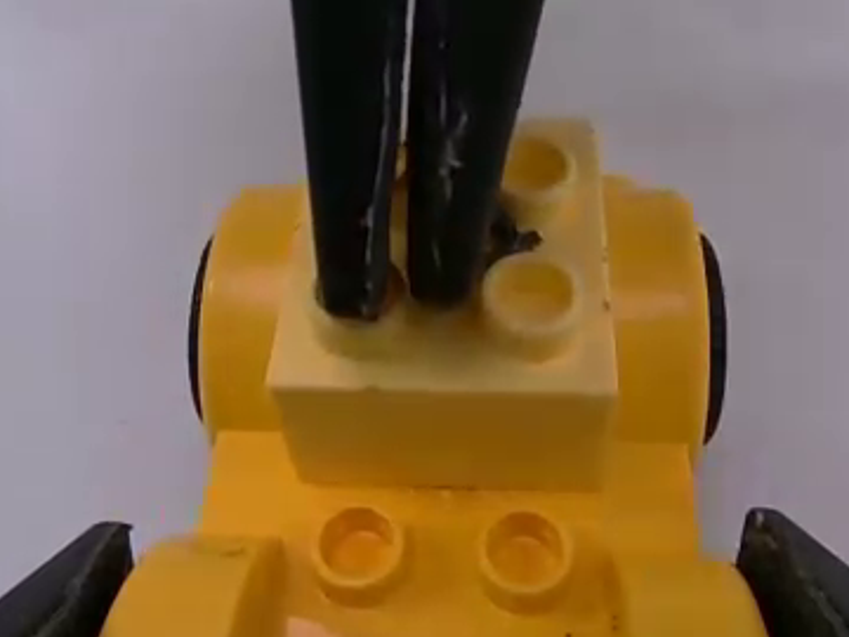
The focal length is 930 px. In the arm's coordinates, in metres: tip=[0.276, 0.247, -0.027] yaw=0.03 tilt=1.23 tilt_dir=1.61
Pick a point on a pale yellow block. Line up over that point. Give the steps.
Pale yellow block: at (446, 416)
Going straight down, the gripper lands at: (438, 572)
Error right in the image ≈ 0.002 m
Error up in the image ≈ 0.006 m
Image right, in the arm's axes = (cos(yaw), sin(yaw)) = (cos(0.03), sin(0.03)) = (1.000, 0.030)
Image up, in the arm's axes = (-sin(yaw), cos(yaw)) = (-0.030, 1.000)
Move = error right × image right + error up × image up = 0.002 × (1.000, 0.030) + 0.006 × (-0.030, 1.000) = (0.002, 0.006) m
New position = tip + move = (0.276, 0.247) + (0.002, 0.006) = (0.278, 0.253) m
Length of the move = √(0.002² + 0.006²) = 0.006 m
Lined up before moving (within 0.02 m)? 0.006 < 0.02, so yes
